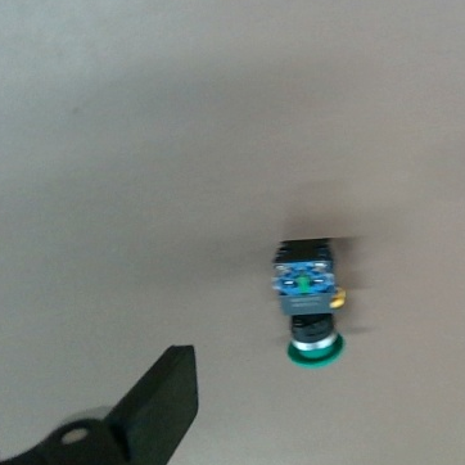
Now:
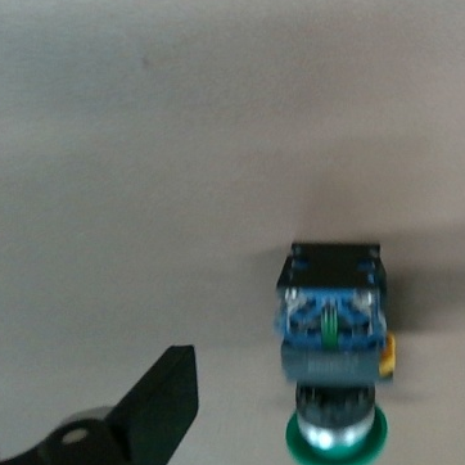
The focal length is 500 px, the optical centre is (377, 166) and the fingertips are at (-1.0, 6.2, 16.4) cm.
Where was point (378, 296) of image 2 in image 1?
[329, 263]
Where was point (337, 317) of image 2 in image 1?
[307, 276]
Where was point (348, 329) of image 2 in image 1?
[315, 282]
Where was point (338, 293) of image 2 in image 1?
[307, 263]
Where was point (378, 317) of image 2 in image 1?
[330, 275]
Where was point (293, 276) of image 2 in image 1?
[281, 257]
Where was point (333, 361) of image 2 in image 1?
[307, 301]
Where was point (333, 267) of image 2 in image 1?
[303, 251]
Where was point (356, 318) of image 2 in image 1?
[318, 276]
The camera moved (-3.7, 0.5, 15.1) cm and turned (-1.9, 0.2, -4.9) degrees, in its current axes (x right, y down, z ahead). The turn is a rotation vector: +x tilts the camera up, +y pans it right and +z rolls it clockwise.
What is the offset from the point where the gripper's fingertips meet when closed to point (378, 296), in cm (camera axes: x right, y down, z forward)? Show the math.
Match in image 1: (329, 263)
Lens distortion: small
Without the rotation = (329, 263) rotated by (1.9, -0.2, 4.9) degrees = (320, 241)
Disparity in x = 320 - 378 = -58 px
Pixels from centre = 320 - 377 = -57 px
Depth = (focal length × move right - pixels from centre × move ahead) / disparity = (500 × (-3.7) - (-57) × 15.1) / (-58) = (-1850 - (-860.7)) / (-58) = -989.3 / (-58) = 17.1 cm
Right of the camera = (x - centre x) × depth / focal length = (378 - 377) × 17.1 / 500 = 0.0 cm
Down from the camera = (y - centre y) × depth / focal length = (296 - 166) × 17.1 / 500 = 4.4 cm
Offset = (right, down, depth) - fingertips = (0.0, 4.4, 17.1) - (-1.0, 6.2, 16.4) = (1.0, -1.8, 0.7) cm
Between the fingers? maybe
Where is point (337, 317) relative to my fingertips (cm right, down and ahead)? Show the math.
Match in image 1: (307, 276)
Lens distortion: small
Without the rotation = (307, 276) rotated by (1.9, -0.2, 4.9) degrees = (297, 252)
Disparity in y = 252 - 317 = -65 px
Pixels from centre = 252 - 166 = 86 px
Depth = (focal length × move down - pixels from centre × move ahead) / disparity = (500 × 0.5 - 86 × 15.1) / (-65) = (250 - 1298.6) / (-65) = -1048.6 / (-65) = 16.1 cm
Right of the camera = (x - centre x) × depth / focal length = (337 - 377) × 16.1 / 500 = -1.3 cm
Down from the camera = (y - centre y) × depth / focal length = (317 - 166) × 16.1 / 500 = 4.9 cm
Offset = (right, down, depth) - fingertips = (-1.3, 4.9, 16.1) - (-1.0, 6.2, 16.4) = (-0.3, -1.3, -0.3) cm
Between the fingers? maybe
